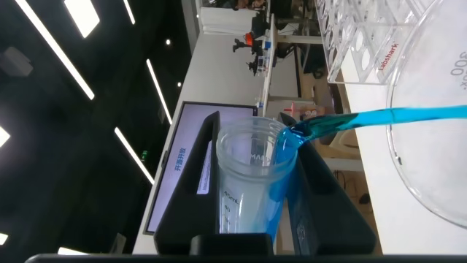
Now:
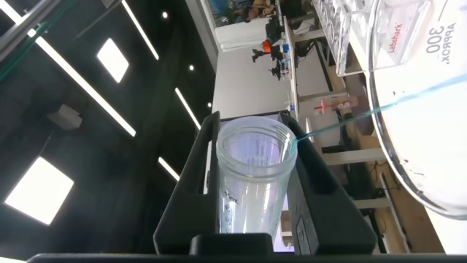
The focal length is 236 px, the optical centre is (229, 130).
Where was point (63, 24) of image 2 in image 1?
out of view
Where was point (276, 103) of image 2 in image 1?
[247, 97]
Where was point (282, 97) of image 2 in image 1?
[253, 93]
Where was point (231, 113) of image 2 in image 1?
[201, 98]
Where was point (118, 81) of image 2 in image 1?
[84, 36]
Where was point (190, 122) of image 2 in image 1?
[156, 97]
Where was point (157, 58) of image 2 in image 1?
[133, 23]
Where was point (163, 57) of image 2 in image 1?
[140, 23]
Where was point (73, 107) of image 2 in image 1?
[24, 52]
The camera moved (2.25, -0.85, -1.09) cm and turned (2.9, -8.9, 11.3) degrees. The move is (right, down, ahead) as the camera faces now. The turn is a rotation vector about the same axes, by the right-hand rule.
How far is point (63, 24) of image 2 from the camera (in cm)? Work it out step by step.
Match in image 1: out of view, so can't triangulate
Depth by eye ≈ 328.2 cm
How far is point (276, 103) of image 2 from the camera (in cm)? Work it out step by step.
Match in image 1: (247, 97)
Lens distortion: small
Without the rotation = (247, 97) rotated by (-2.9, 8.9, -11.3) degrees = (278, 102)
Disparity in x = 278 − 276 = 2 px, too small to triangulate
Depth by eye ≈ 388.8 cm
